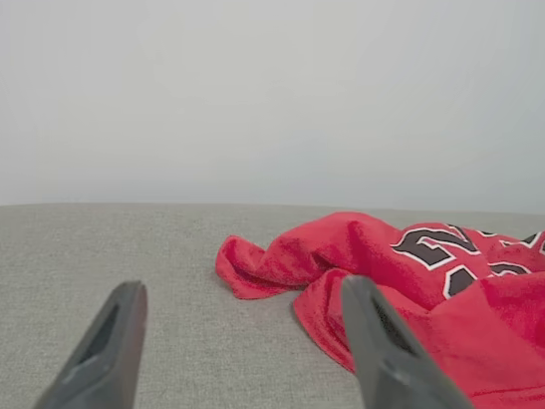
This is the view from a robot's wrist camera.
The camera sees pixel [305, 94] at a depth of 0.608m.
The camera sees pixel [262, 115] at a depth of 0.611m.
The camera sees pixel [212, 215] at a depth of 0.466m.
The camera sees pixel [310, 252] at a depth of 0.346m.
The camera sees pixel [242, 358] at a depth of 0.310m.
The camera sees pixel [363, 337] at a depth of 0.088m.
